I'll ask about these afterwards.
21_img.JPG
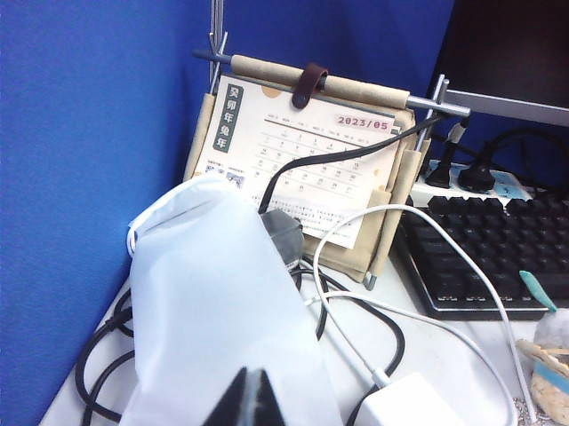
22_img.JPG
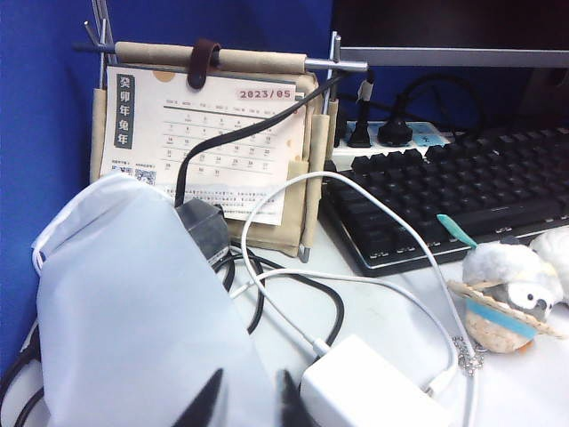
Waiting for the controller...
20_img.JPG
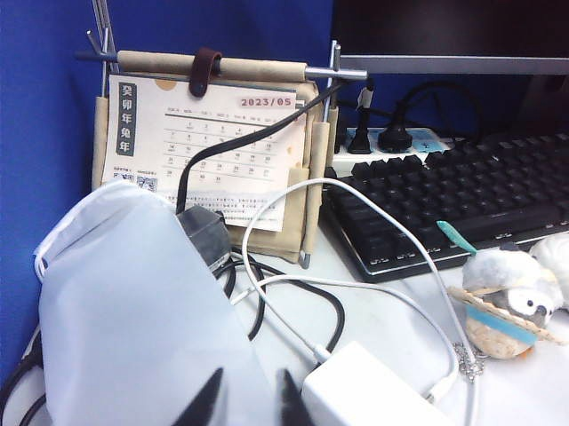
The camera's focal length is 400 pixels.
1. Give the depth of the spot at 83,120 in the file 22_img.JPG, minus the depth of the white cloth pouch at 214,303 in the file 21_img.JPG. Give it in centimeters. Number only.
15.0
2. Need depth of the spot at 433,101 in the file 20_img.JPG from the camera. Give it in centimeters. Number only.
55.3
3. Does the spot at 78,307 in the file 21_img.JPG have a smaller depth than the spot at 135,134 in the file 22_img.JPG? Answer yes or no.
yes
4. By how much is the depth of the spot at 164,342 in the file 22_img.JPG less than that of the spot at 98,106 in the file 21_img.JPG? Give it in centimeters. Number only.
4.0
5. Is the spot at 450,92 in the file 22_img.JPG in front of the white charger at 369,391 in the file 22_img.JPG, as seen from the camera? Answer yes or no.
no
